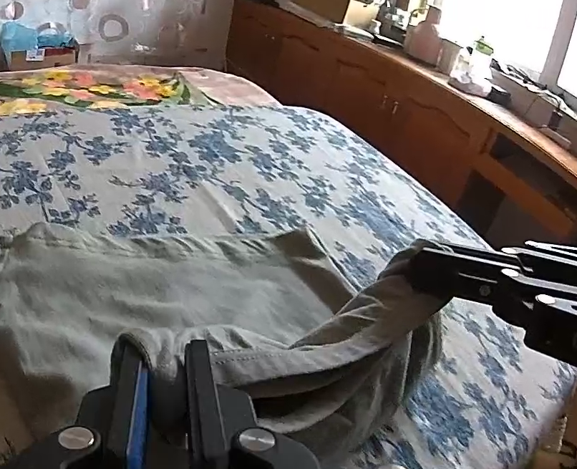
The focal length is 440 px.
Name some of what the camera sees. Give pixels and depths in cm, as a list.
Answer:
- cluttered wooden cabinet [430, 109]: 139.7 cm
- blue-flowered bed cover [181, 165]: 36.2 cm

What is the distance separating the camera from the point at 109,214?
0.28 meters

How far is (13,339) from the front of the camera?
0.16m

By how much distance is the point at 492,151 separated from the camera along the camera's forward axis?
126.7cm

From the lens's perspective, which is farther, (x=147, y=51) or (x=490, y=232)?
(x=147, y=51)

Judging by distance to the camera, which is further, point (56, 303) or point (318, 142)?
point (318, 142)

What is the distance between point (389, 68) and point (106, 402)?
5.193 ft

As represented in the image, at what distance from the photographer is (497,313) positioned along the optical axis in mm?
164

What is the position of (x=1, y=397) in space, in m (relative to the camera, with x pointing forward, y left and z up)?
(0.156, 0.123, -0.073)

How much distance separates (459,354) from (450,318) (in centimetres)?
3.2

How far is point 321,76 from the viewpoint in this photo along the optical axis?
1718 mm

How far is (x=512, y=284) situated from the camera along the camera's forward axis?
0.15 meters

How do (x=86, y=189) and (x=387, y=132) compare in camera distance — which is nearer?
(x=86, y=189)

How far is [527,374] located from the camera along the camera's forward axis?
0.950ft

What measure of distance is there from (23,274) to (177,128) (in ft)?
0.88

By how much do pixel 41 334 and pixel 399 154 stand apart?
148.9cm

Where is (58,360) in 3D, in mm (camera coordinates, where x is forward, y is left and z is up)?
(160, 93, -53)

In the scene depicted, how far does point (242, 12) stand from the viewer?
197.9 cm
